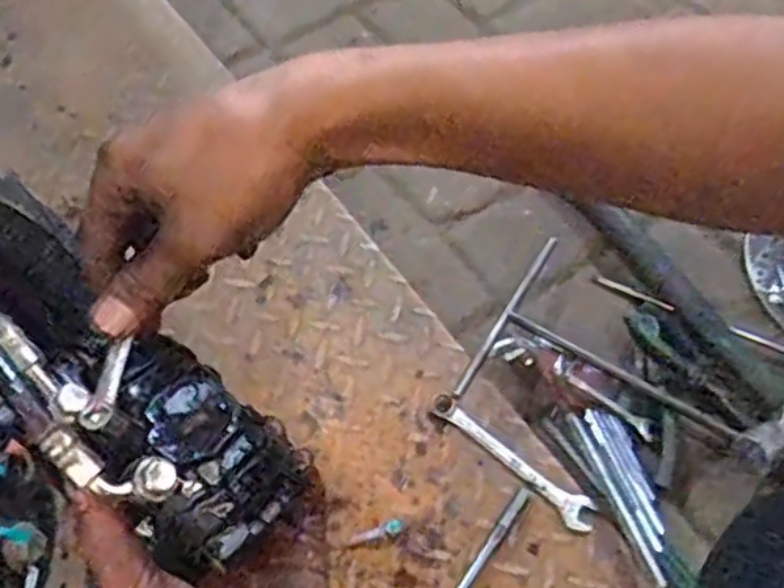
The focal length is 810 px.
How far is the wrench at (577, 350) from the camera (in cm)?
68.6
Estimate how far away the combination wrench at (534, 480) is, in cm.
67.7
